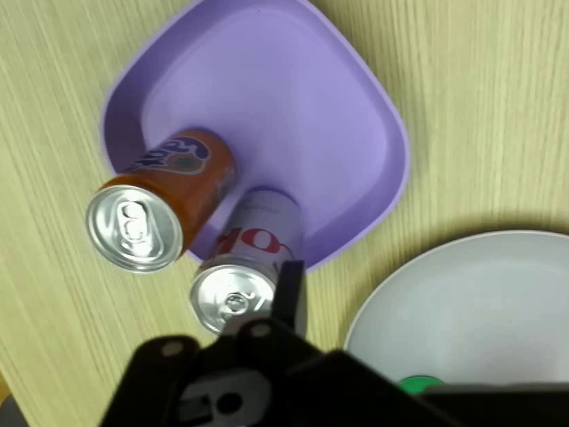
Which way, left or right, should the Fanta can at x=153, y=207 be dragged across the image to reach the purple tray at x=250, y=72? Right
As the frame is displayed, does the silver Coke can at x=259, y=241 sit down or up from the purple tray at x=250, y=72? Down
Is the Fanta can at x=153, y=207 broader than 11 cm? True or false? False
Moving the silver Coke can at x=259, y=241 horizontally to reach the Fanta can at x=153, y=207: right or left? Left
